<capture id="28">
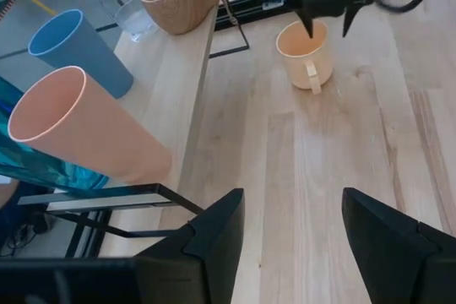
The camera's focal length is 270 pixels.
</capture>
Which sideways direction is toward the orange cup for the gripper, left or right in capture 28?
left
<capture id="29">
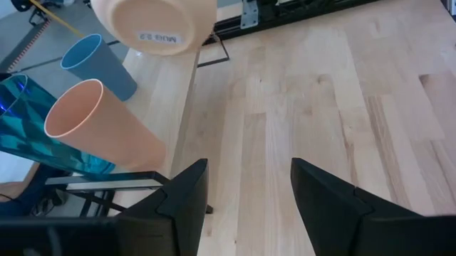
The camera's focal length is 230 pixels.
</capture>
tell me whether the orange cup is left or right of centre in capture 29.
left
